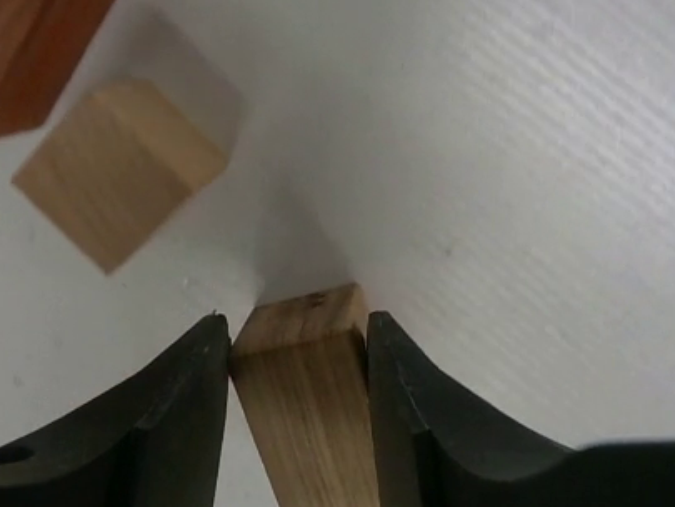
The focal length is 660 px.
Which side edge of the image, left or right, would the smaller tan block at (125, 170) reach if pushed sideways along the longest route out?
right

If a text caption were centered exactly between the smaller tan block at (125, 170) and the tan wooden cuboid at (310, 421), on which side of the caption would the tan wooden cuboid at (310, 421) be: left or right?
right

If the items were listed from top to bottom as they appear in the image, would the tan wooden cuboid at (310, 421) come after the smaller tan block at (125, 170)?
yes

